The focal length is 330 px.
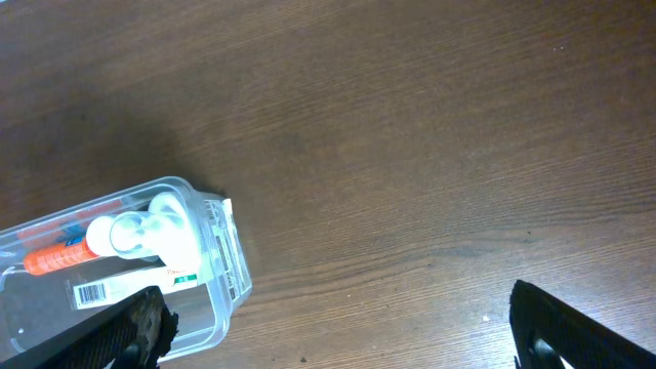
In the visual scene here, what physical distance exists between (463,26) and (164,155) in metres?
0.34

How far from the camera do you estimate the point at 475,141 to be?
326mm

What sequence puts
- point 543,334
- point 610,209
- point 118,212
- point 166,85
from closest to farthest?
point 543,334, point 118,212, point 610,209, point 166,85

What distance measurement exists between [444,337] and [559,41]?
0.31 metres

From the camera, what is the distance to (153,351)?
0.09 metres

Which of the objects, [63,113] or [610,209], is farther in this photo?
[63,113]

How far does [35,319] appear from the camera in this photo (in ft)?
1.22

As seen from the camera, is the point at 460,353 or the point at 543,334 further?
the point at 460,353

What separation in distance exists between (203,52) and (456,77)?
270 mm

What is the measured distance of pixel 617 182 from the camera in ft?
1.01

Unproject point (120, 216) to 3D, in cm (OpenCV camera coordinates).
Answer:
(-15.2, 2.5, 24.5)

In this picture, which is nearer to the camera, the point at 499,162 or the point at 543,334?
the point at 543,334

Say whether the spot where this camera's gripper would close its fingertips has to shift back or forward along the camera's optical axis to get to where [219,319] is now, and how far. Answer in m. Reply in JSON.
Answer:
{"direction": "forward", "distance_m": 0.154}

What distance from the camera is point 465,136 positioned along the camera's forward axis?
32.7 centimetres

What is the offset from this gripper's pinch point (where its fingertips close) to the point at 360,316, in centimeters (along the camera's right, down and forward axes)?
(3.5, 9.7, 23.5)

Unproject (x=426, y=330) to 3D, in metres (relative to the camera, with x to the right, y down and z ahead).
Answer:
(0.099, 0.143, 0.322)

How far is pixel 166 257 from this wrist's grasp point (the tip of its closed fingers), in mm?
203

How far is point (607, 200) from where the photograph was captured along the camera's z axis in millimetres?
309

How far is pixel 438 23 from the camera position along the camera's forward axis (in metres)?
0.34

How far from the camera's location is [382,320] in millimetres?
327

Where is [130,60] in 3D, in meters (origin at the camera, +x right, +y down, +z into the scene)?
(-0.220, -0.139, 0.374)

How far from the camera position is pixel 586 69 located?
0.32 meters

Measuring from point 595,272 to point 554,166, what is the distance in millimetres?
104

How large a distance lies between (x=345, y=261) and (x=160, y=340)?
259mm

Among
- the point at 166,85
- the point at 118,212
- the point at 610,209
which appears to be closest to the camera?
the point at 118,212

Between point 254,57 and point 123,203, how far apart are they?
0.648 feet

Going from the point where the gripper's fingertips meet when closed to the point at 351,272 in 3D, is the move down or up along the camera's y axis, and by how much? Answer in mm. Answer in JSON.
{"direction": "down", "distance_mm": 54}
